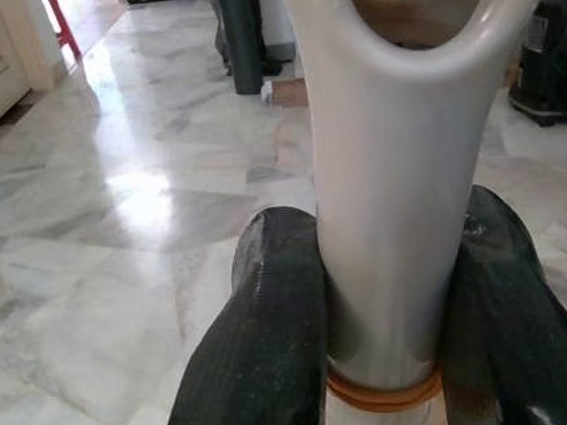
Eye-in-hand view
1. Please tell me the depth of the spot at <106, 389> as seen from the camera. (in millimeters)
approximately 1124 millimeters
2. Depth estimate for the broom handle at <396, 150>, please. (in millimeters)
approximately 62 millimeters
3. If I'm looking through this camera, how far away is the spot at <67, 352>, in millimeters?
approximately 1225 millimeters
